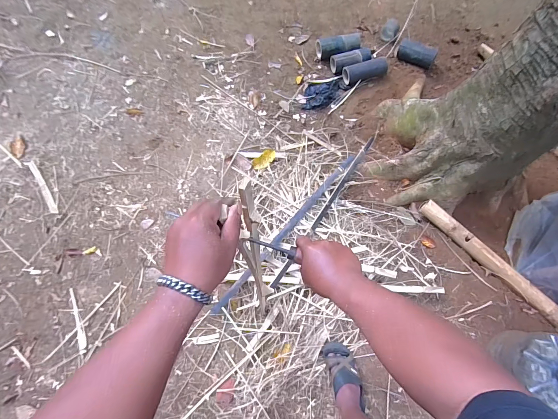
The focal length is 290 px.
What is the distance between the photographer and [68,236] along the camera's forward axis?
1.389 m

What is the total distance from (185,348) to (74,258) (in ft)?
2.096

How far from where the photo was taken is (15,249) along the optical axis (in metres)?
1.382

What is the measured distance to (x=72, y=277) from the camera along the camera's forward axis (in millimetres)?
1327

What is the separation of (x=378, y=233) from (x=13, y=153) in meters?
1.791

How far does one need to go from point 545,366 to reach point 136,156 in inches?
71.49

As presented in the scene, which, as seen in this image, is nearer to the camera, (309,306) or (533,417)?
(533,417)

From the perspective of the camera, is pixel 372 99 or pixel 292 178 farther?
pixel 372 99

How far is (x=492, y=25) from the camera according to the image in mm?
1745

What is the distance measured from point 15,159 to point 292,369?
5.354 feet

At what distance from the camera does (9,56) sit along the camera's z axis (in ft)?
5.925

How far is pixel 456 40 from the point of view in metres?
1.753

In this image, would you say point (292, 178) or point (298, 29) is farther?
point (298, 29)

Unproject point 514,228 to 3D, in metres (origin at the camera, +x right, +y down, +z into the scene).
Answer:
(1.136, 0.093, 1.312)

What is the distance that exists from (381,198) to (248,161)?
0.669m

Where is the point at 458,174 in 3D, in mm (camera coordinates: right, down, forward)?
(749, -146, 1164)

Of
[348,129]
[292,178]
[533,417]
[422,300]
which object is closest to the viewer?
[533,417]

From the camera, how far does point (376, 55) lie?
178.7cm

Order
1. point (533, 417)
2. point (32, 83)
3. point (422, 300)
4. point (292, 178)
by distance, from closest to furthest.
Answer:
point (533, 417), point (422, 300), point (292, 178), point (32, 83)

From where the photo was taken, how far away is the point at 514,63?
847 millimetres

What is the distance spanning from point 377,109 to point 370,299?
143.7cm

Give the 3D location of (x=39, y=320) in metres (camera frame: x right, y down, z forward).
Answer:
(-0.952, 0.448, 1.264)

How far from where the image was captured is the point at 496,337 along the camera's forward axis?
1047mm
